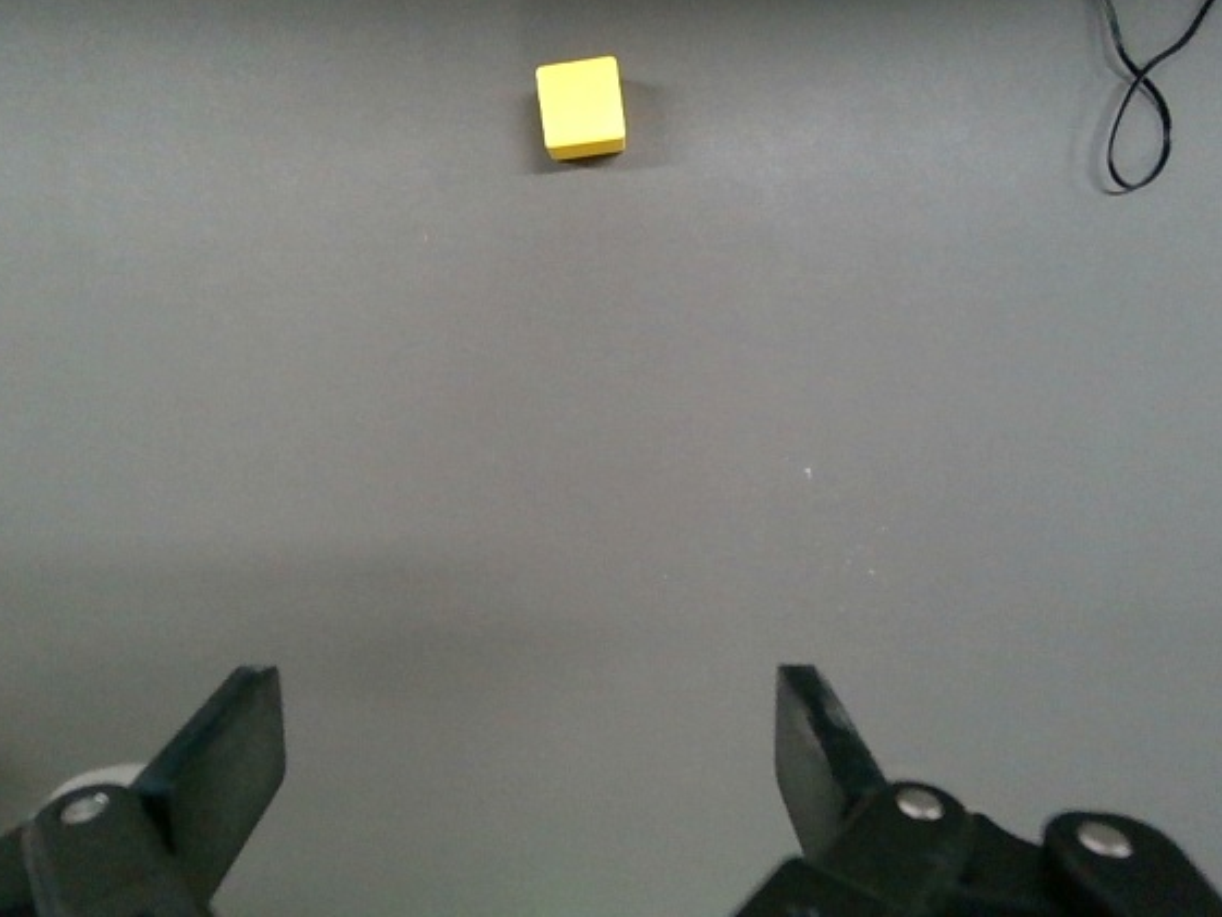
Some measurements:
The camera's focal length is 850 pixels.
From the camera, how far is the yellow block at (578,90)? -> ~20.4 in
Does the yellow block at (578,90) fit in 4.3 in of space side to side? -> yes
